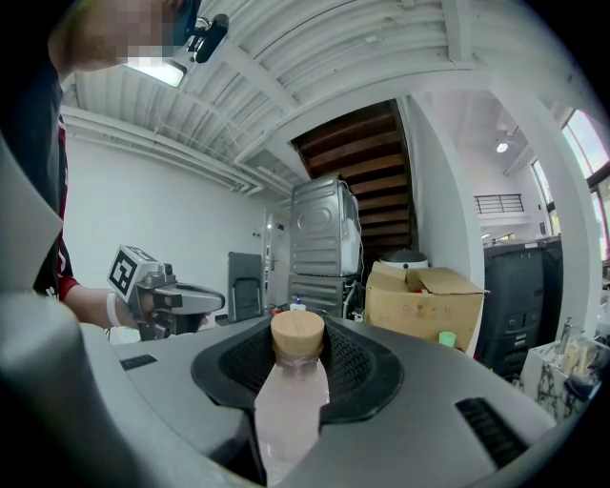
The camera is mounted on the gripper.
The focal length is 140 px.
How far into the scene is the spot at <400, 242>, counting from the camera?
Roughly 2172 mm.
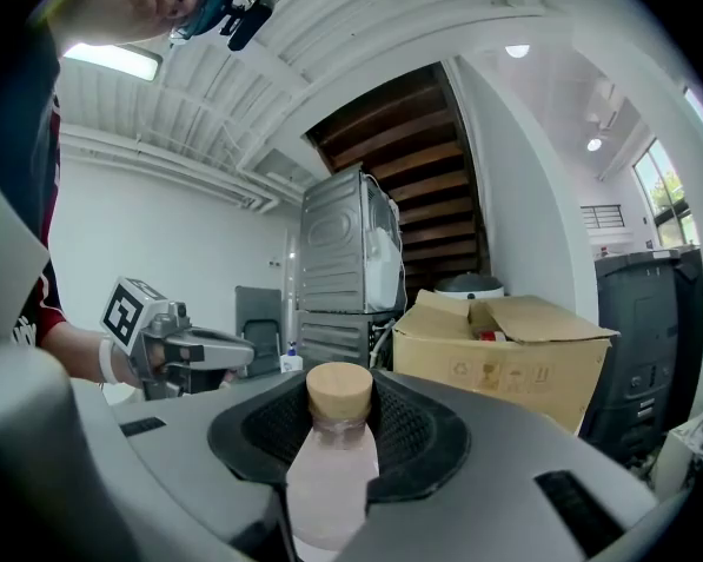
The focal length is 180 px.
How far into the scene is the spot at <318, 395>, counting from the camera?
Roughly 82 mm.
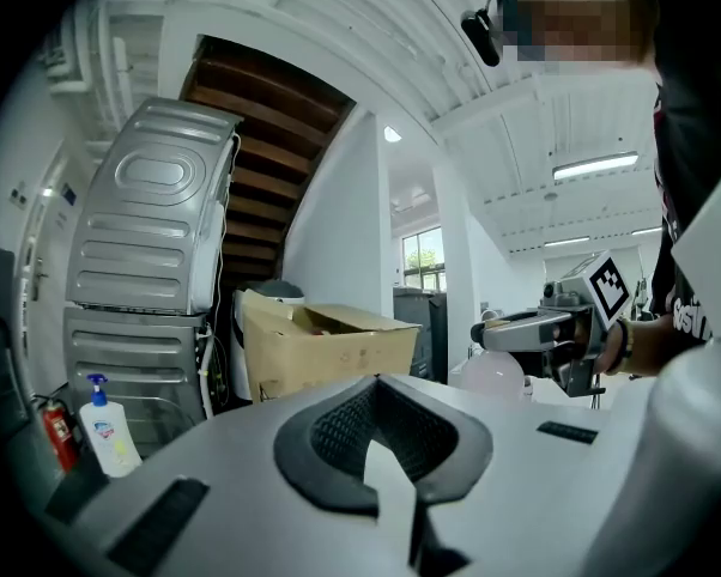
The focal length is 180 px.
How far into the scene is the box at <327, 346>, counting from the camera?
Roughly 461 mm.
